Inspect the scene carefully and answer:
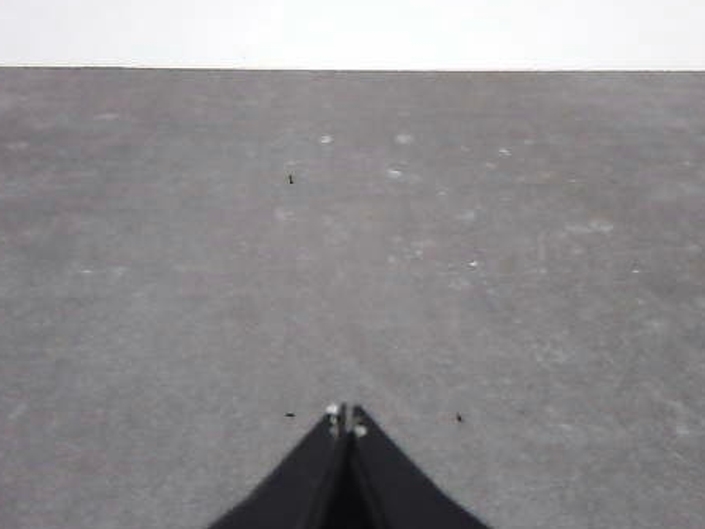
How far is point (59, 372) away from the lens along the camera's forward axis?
326 millimetres

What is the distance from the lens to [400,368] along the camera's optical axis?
0.336m

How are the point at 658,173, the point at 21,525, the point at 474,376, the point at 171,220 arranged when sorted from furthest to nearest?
the point at 658,173
the point at 171,220
the point at 474,376
the point at 21,525

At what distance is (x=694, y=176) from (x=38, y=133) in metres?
0.506

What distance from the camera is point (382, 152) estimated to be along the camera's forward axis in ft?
1.853

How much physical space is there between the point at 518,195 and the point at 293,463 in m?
0.427

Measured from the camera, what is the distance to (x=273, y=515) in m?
0.089

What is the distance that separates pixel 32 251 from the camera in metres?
0.418

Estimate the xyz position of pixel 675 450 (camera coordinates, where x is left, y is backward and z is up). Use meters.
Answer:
(-0.133, -0.297, -0.077)

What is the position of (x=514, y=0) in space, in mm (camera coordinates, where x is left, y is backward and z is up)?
(-162, -736, 265)

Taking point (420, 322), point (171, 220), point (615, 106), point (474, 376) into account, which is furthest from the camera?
point (615, 106)

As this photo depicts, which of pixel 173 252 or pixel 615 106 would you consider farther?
pixel 615 106

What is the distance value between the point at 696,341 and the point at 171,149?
388 millimetres

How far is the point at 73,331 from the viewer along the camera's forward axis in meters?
0.352

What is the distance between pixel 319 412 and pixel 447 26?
544 mm

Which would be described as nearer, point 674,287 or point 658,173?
point 674,287

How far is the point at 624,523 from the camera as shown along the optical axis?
0.263 meters

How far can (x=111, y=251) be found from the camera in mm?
421

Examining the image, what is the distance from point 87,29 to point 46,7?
0.133 feet

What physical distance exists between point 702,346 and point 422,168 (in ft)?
0.804

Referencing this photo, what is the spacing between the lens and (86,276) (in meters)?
0.396

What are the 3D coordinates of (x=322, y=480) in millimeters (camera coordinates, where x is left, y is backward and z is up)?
(4, -100, -30)

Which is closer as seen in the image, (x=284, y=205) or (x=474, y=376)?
(x=474, y=376)
